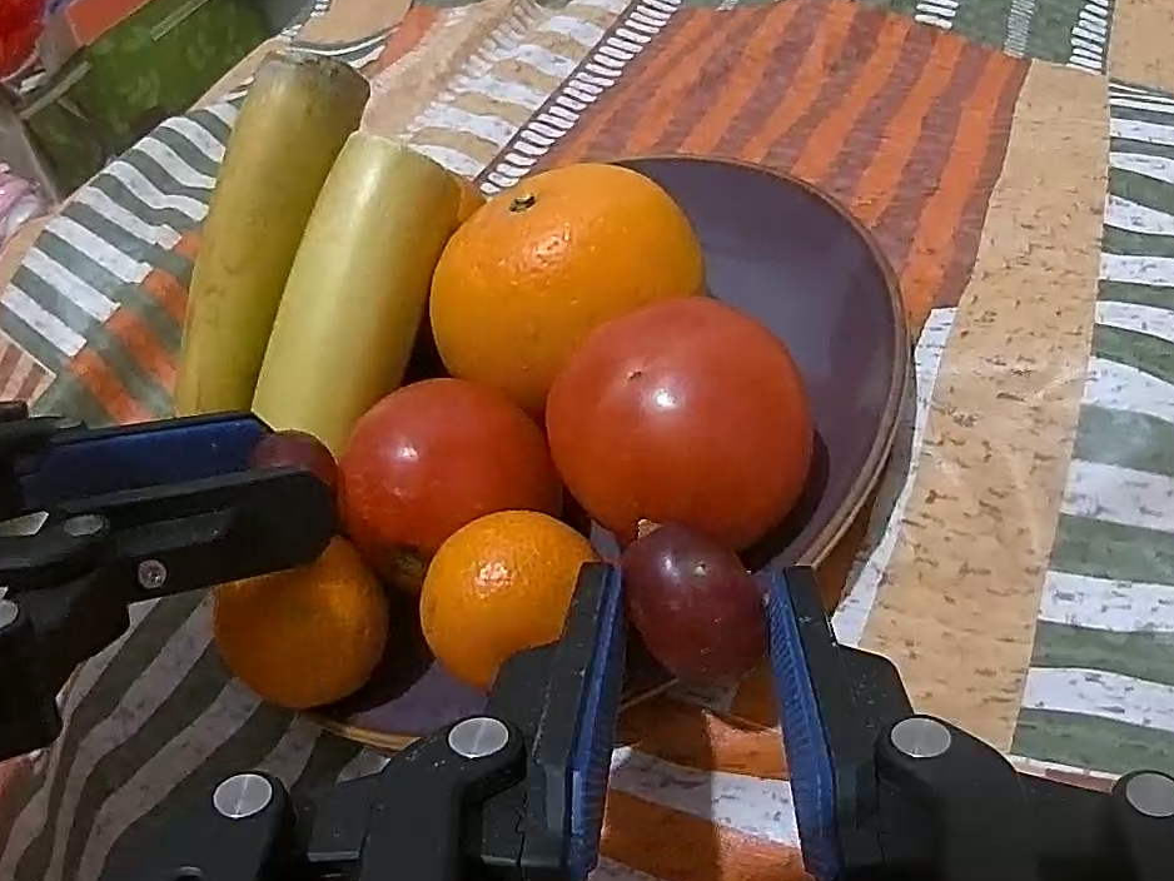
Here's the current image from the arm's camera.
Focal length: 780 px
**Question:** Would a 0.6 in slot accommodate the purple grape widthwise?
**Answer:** No

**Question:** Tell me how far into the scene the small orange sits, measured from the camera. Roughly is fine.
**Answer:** 5 in

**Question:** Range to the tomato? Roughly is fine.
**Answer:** 5 in

